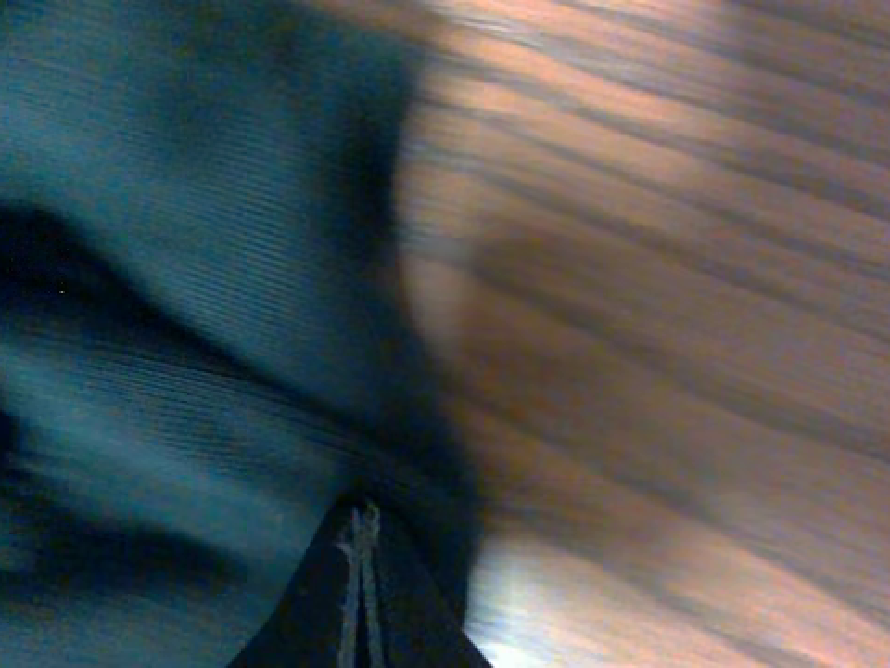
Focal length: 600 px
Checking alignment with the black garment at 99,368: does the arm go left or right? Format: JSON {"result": "left"}
